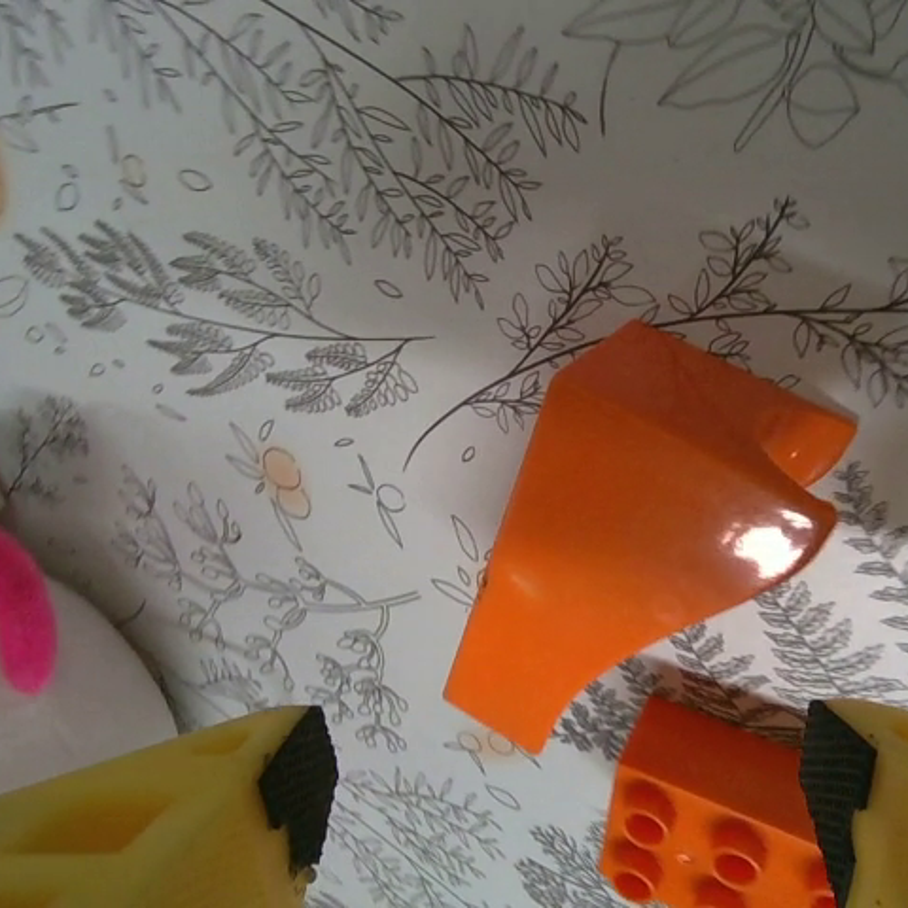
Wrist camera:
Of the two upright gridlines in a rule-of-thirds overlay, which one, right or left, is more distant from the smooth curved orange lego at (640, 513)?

left

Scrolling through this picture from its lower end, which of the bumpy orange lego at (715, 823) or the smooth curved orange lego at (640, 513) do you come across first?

the bumpy orange lego

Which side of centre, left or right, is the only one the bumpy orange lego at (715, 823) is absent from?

left

